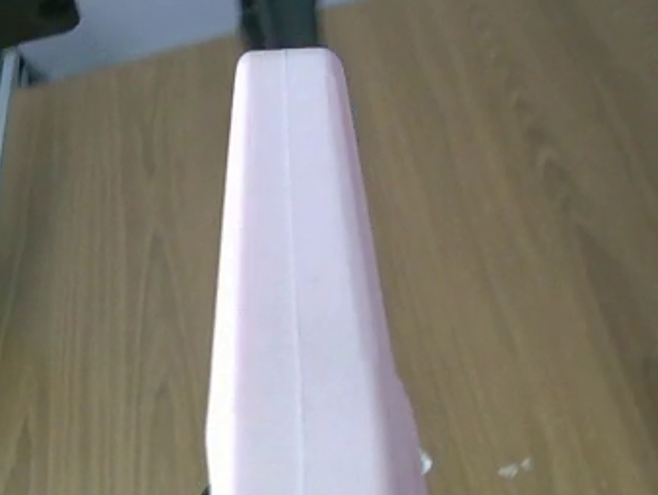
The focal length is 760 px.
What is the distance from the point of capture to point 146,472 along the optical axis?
0.433 meters

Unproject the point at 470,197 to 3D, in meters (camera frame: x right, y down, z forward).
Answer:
(0.094, -0.034, 0.513)

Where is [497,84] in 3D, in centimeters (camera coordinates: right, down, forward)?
(12.5, -12.1, 57.3)

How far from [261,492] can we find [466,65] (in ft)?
1.867

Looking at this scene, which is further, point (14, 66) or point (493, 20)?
point (14, 66)

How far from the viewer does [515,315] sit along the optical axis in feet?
1.488

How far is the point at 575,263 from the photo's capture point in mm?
469

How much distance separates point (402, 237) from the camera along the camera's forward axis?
503 millimetres

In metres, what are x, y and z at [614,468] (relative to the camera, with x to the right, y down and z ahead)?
(0.146, 0.113, 0.391)

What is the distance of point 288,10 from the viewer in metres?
0.139

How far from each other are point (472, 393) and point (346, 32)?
1.130ft

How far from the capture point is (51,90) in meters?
0.671

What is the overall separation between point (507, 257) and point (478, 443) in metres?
0.125

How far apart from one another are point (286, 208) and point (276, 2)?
7.1cm

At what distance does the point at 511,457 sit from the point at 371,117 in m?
0.278

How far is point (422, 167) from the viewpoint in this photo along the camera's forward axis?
53.6cm

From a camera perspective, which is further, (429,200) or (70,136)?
(70,136)

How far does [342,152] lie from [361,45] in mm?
561

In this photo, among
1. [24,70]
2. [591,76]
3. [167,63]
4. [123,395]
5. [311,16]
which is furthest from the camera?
[24,70]

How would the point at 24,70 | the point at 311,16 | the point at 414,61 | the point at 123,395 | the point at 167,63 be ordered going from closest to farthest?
the point at 311,16 → the point at 123,395 → the point at 414,61 → the point at 167,63 → the point at 24,70

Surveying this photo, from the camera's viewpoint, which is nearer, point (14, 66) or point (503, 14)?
point (503, 14)

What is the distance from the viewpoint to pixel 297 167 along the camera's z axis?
0.086 metres

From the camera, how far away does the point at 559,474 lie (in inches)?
15.49
